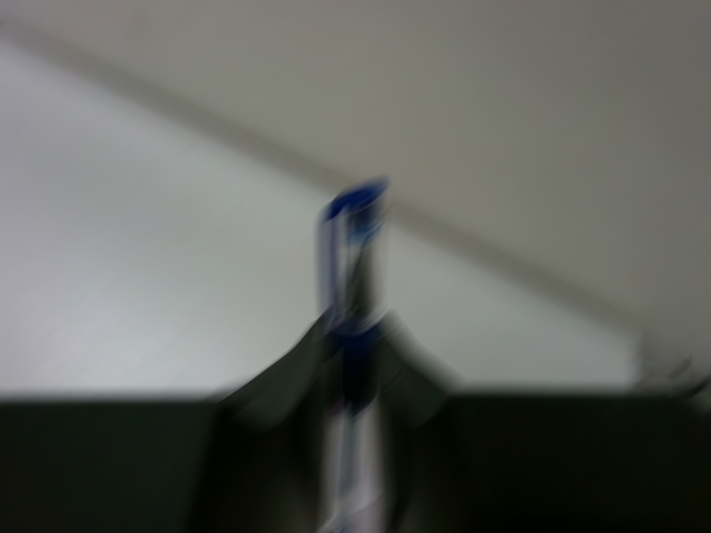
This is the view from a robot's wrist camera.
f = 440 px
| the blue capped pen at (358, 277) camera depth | 109 millimeters |
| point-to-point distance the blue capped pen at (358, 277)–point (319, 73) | 342 millimeters |
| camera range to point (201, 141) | 490 millimeters |
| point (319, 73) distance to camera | 399 millimeters |
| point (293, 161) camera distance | 492 millimeters |
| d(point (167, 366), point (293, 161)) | 259 millimeters |
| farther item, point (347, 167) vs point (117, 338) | point (347, 167) |
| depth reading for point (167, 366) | 345 millimeters |
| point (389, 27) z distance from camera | 344 millimeters |
